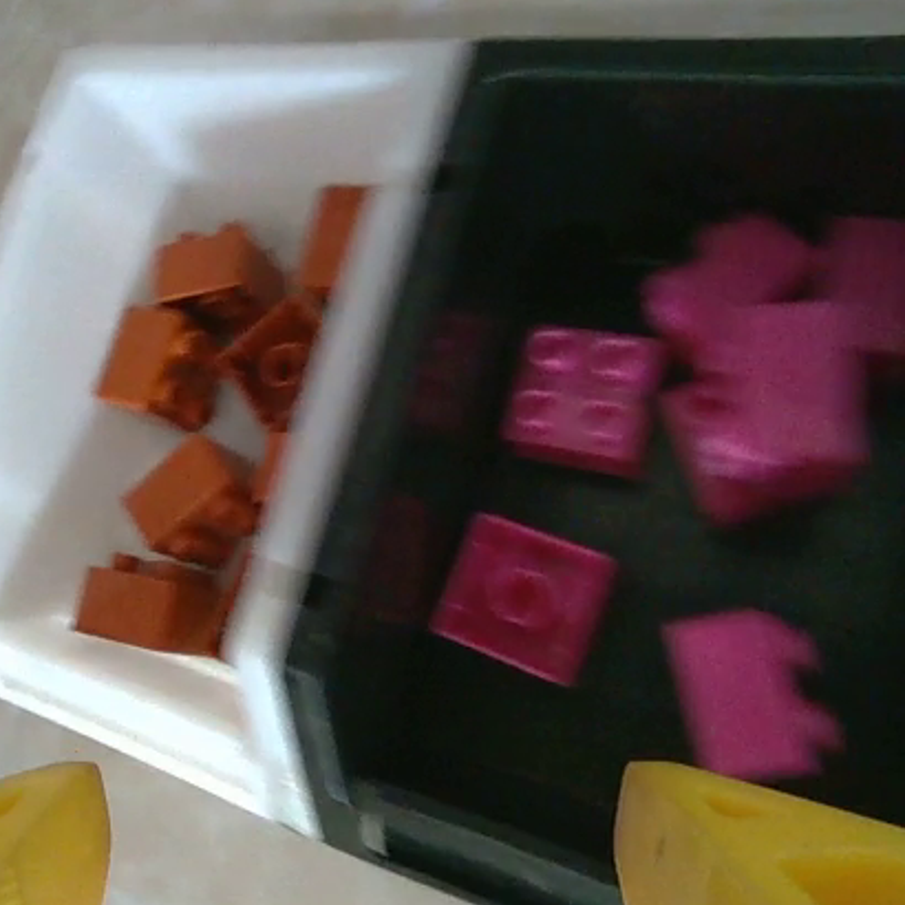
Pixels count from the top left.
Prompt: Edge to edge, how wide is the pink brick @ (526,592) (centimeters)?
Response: Approx. 3.6 centimeters.

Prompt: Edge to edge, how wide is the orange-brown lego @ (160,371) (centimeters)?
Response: Approx. 3.3 centimeters.

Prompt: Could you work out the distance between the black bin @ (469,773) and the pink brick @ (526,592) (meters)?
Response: Approx. 0.052 meters.

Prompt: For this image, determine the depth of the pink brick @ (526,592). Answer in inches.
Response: Approx. 8.2 inches.

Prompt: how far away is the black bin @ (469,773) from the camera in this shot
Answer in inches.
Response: Approx. 8.7 inches.

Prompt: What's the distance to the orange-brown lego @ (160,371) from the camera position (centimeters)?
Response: Approx. 25.8 centimeters.

